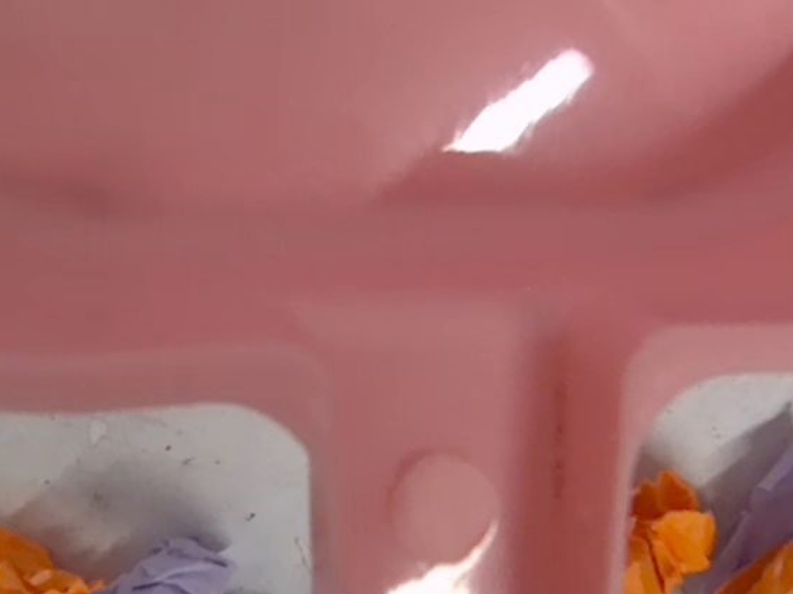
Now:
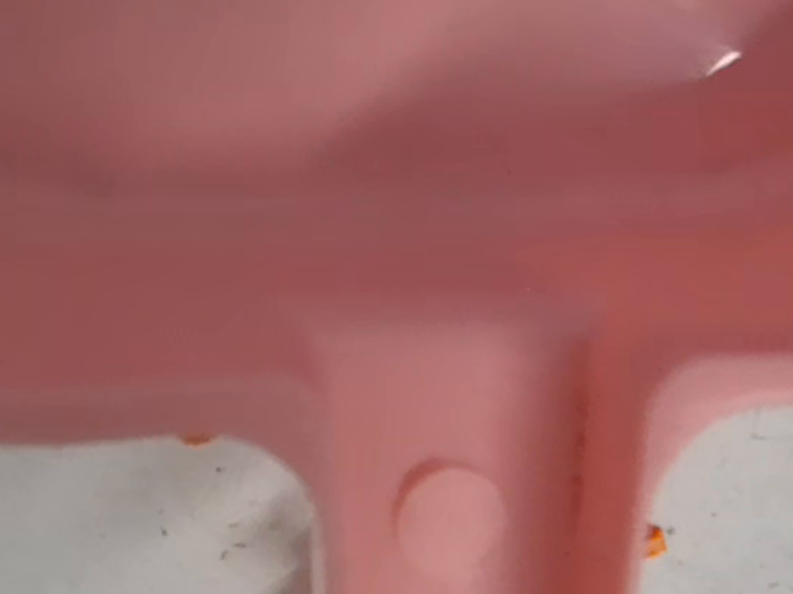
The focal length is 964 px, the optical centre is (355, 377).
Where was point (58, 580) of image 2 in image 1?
out of view
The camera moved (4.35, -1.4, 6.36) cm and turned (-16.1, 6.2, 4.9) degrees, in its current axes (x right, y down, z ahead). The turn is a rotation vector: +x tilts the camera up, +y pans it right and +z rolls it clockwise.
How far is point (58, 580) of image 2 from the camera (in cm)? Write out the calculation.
Same point in image 1: out of view, so can't triangulate
Depth by eye ~ 15.4 cm
